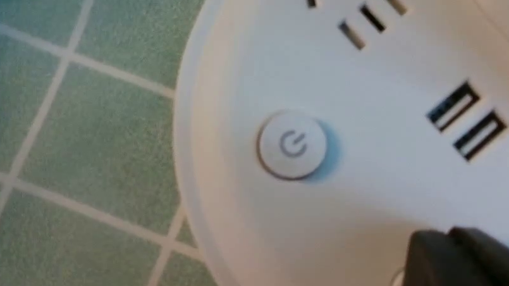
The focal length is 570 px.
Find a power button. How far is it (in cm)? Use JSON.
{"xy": [292, 145], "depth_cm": 12.5}
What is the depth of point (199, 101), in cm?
13.0
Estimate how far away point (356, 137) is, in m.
0.13
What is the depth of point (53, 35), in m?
0.16
